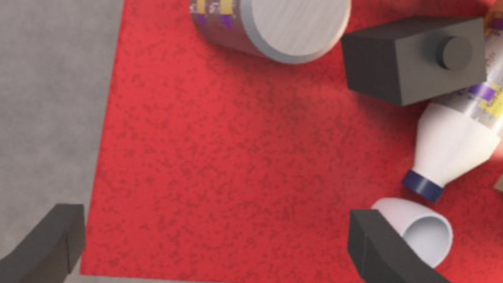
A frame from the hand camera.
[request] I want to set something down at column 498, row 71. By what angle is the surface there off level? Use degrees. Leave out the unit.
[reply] 39
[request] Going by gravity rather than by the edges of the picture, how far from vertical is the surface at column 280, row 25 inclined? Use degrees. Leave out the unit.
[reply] 90
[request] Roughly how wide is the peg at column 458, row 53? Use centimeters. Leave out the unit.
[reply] 2.2
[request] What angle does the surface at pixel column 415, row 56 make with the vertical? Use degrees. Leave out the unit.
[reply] 90
